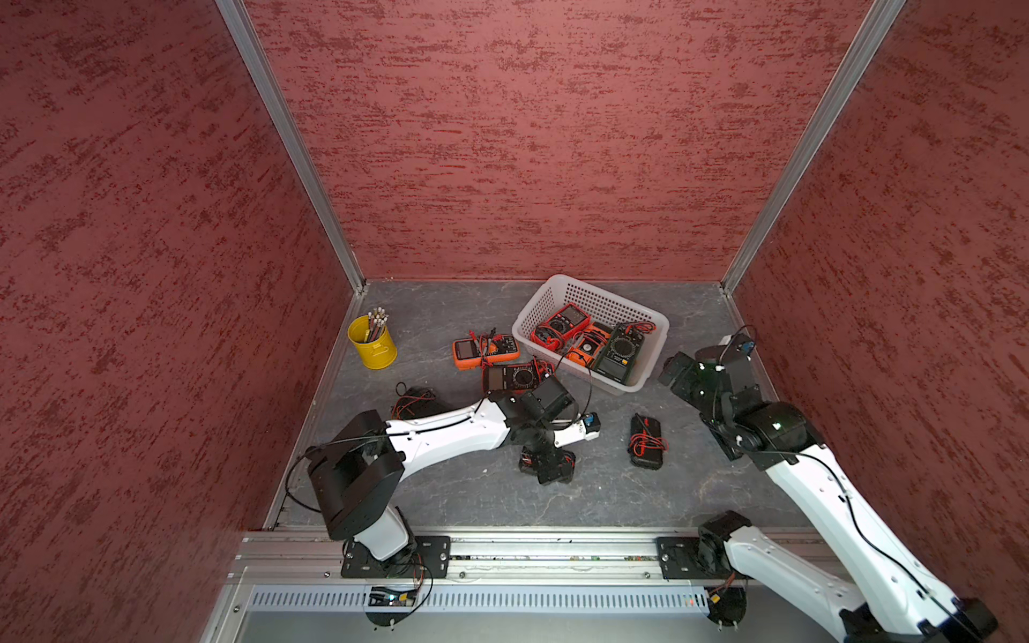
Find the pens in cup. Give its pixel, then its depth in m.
(378, 317), 0.912 m
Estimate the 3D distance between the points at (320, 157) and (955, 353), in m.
1.311
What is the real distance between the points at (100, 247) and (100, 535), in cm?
38.1
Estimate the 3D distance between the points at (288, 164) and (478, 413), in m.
0.786
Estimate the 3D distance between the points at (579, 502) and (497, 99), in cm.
88.2
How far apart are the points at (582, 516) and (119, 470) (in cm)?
75.7
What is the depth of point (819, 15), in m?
0.734
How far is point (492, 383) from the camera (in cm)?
97.9
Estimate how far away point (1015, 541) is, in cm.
53.4
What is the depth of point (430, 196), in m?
1.032
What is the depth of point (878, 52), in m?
0.748
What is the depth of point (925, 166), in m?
0.654
